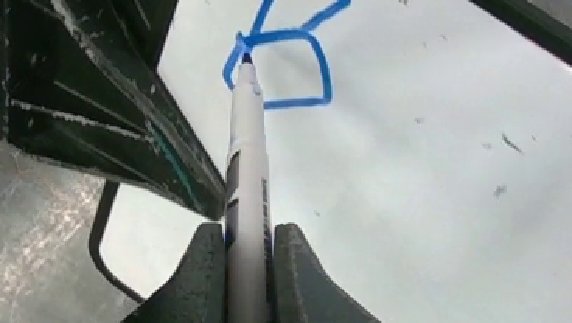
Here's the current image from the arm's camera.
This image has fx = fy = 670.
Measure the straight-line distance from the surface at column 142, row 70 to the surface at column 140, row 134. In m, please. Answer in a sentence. My estimate is 0.023 m.
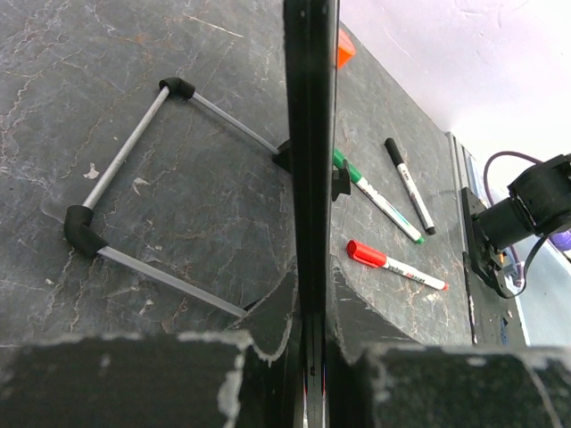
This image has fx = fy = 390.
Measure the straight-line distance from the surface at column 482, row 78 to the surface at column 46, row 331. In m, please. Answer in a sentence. My estimate is 0.780 m.
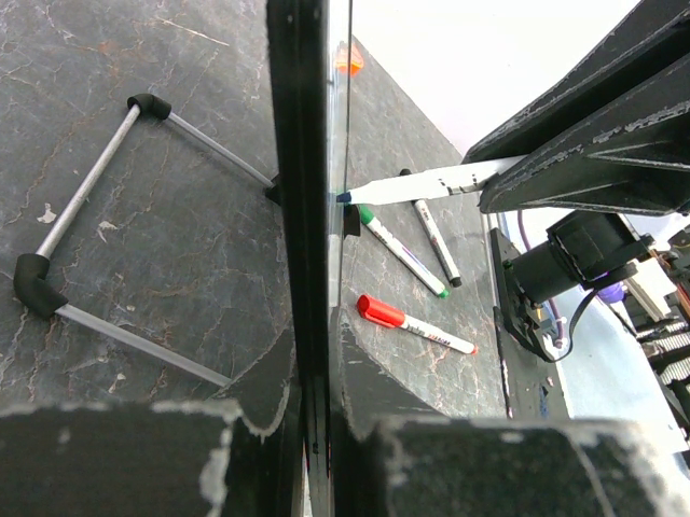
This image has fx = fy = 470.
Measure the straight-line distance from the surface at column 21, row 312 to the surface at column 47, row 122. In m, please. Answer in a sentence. My estimate is 0.101 m.
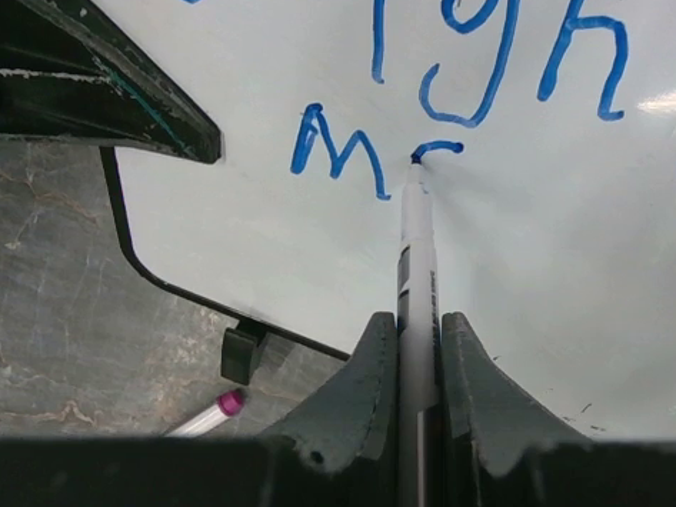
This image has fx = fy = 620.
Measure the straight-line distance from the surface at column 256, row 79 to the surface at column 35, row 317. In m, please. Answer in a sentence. My estimate is 0.190 m.
